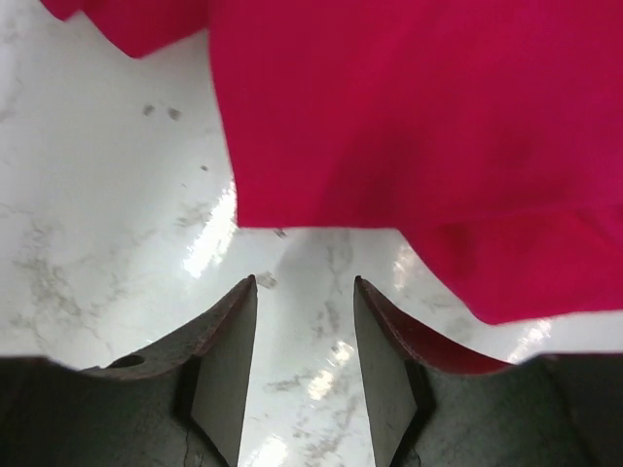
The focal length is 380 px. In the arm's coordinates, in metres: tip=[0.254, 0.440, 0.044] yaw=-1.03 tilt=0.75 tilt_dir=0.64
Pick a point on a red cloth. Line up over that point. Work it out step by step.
Red cloth: pixel (458, 124)
Going straight down, the gripper lands at: (310, 272)
Gap right in the picture ≈ 0.056 m
Gap up in the picture ≈ 0.061 m
Picture right, in the arm's axes = (cos(yaw), sin(yaw)) = (cos(-1.03), sin(-1.03)) = (0.515, -0.857)
Picture up, in the arm's axes = (-sin(yaw), cos(yaw)) = (0.857, 0.515)
Move = gap right · picture right + gap up · picture up = 0.056 · (0.515, -0.857) + 0.061 · (0.857, 0.515) = (0.081, -0.017) m
Target = tip + move = (0.254, 0.440) + (0.081, -0.017) = (0.335, 0.423) m
Distance to move = √(0.081² + (-0.017)²) = 0.083 m
Lined up already (within 0.02 m)? 0.083 ≥ 0.02, so no
